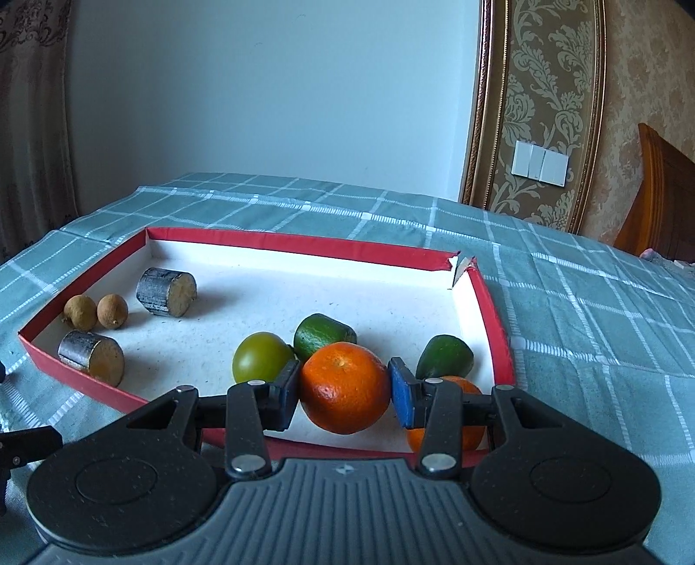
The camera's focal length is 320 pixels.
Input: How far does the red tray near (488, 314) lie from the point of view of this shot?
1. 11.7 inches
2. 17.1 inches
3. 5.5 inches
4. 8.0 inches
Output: 4
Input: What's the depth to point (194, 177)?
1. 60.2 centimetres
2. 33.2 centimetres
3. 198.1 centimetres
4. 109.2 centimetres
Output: 1
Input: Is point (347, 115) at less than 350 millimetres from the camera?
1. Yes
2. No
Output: 2
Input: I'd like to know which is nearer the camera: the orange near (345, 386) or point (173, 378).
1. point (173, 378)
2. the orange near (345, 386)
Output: 2
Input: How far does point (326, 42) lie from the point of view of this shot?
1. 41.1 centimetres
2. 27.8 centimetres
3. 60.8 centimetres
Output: 3
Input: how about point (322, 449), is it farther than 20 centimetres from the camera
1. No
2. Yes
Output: 1
